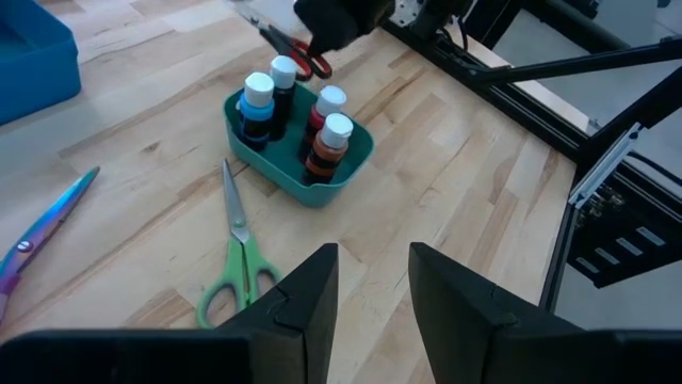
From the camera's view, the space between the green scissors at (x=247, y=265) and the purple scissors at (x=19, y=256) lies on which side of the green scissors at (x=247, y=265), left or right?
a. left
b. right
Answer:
a. left
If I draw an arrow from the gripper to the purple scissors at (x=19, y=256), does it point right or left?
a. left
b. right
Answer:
a. left
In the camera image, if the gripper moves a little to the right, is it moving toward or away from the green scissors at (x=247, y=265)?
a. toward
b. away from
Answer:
b. away from
